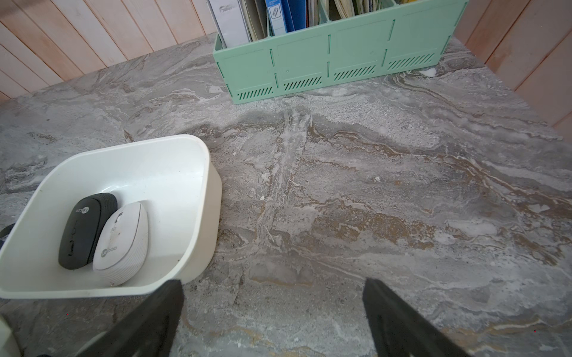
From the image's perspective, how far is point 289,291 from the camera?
20.8 cm

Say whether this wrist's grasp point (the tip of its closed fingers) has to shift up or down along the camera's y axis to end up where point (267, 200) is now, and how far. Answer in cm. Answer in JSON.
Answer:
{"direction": "up", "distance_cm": 2.1}

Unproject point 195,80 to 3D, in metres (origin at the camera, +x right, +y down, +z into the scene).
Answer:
(-0.165, -0.187, 0.421)

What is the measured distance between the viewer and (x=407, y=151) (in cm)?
25.2

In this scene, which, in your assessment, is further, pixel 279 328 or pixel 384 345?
pixel 279 328

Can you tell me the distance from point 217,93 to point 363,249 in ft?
1.136

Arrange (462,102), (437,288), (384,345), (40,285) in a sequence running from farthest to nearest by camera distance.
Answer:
1. (462,102)
2. (40,285)
3. (437,288)
4. (384,345)

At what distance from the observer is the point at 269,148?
0.979 feet

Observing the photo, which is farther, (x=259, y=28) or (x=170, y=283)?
(x=259, y=28)

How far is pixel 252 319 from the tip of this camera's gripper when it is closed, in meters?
0.140

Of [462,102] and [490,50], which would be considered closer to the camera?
[462,102]

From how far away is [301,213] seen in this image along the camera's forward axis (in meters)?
0.243

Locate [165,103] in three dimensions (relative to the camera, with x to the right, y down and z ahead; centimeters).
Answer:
(-21.9, -13.6, 40.5)

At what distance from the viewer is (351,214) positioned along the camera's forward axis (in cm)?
23.1

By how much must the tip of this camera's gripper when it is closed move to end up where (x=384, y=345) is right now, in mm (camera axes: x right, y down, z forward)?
(43, 13, -15)

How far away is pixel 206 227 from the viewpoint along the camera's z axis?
8.13 inches

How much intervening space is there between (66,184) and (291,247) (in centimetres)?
32.8

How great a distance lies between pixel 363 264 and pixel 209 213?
169 mm

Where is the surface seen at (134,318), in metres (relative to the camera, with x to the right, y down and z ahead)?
(-0.047, 0.045, 0.068)

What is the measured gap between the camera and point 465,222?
8.06 inches

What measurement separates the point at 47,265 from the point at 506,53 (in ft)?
2.335

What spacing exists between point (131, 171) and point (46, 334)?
203mm

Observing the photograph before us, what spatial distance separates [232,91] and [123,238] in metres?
0.248

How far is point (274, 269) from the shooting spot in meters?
0.221

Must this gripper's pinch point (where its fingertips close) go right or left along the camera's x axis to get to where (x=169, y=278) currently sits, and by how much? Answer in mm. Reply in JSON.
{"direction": "left", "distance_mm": 92}

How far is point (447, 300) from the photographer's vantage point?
0.590 feet

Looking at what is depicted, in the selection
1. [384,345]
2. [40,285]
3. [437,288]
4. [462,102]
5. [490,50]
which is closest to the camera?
[384,345]
